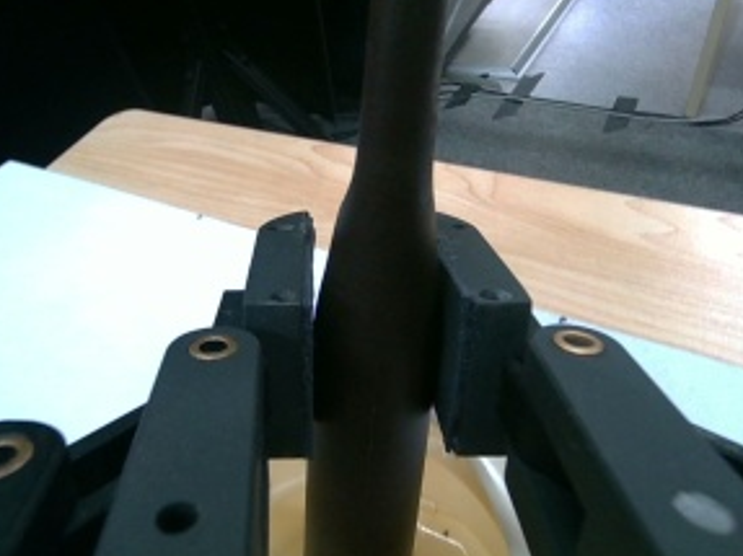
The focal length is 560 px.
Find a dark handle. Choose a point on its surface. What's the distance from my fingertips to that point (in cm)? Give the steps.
Where the fingertips would meet: pixel (366, 317), depth ≈ 11.2 cm
Dark handle: pixel (384, 285), depth ≈ 8.5 cm
Forward = object depth − fingertip depth = 8.5 − 11.2 = -2.7 cm
Right of the fingertips ≈ 0.1 cm
Down from the fingertips ≈ -0.7 cm
Distance = √(forward² + right² + down²) = √((-2.7)² + 0.1² + (-0.7)²) = 2.8 cm
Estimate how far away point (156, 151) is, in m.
0.419
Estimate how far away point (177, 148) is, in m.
0.414
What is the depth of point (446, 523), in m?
0.161
